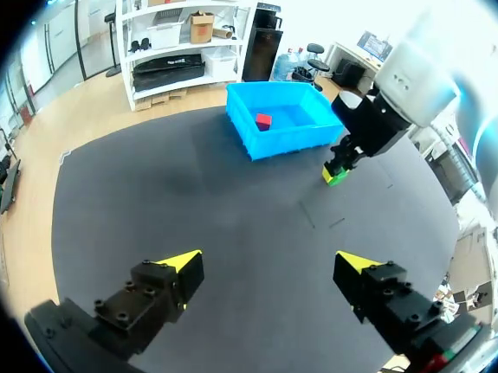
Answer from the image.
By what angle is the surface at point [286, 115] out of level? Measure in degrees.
about 2°
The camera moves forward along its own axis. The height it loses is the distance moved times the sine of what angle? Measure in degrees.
about 58°
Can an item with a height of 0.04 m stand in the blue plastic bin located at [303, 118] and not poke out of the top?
yes
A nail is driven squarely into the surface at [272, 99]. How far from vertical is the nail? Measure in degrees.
about 84°
